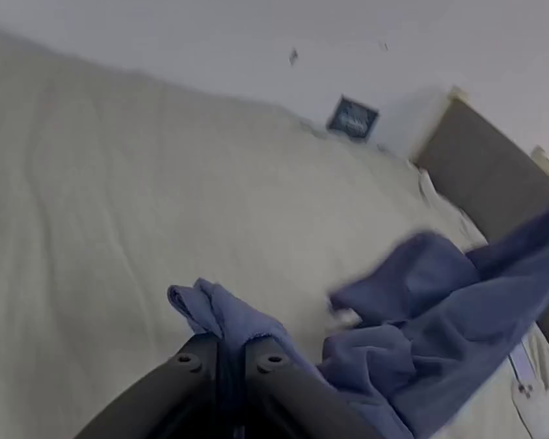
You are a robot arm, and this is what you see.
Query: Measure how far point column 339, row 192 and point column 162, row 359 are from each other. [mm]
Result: 601 mm.
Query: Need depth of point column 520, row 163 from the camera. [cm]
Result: 90.5 cm.
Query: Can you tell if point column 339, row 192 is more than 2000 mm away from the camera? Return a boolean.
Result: False
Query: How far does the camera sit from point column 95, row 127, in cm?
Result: 62.5 cm.
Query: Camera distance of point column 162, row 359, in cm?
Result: 38.1 cm.
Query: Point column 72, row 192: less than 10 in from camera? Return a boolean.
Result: False
